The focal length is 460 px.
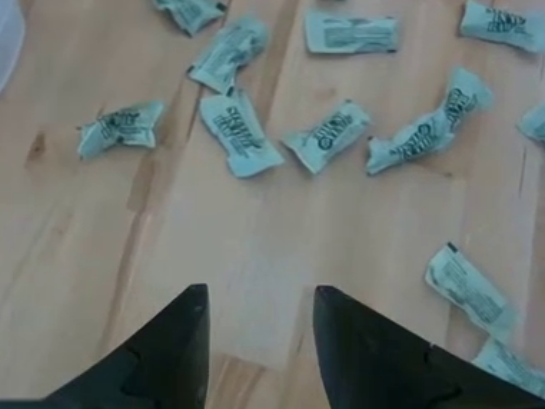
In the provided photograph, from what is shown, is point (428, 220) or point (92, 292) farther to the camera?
point (428, 220)

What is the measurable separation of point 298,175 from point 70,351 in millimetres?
163

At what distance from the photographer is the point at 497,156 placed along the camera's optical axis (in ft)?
1.03

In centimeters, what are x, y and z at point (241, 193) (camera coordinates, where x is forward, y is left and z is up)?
(27.4, 1.9, 0.6)

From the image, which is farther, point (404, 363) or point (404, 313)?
point (404, 313)

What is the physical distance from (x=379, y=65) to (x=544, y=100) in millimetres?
114

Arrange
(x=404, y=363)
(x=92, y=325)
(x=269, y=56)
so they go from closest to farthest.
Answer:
1. (x=404, y=363)
2. (x=92, y=325)
3. (x=269, y=56)

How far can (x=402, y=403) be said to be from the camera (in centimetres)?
6.6

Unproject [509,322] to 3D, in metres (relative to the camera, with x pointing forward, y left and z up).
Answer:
(0.282, -0.137, -0.069)

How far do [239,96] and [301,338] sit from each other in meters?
0.15

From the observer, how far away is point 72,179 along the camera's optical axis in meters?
0.26

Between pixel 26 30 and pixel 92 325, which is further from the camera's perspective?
pixel 26 30

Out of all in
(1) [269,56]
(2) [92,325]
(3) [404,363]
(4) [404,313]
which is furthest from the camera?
(1) [269,56]

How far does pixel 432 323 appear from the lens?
0.27 meters

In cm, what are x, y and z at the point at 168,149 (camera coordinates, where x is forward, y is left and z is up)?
(27.4, 6.3, 3.3)

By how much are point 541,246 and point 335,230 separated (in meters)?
0.13

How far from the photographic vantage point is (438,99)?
1.039ft

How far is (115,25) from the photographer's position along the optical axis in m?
0.29

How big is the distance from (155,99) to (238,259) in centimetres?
11.1

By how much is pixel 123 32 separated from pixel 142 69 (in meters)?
0.03

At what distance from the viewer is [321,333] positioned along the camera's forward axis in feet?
0.33

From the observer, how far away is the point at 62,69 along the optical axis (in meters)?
0.28

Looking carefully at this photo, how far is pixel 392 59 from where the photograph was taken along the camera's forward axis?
12.56 inches
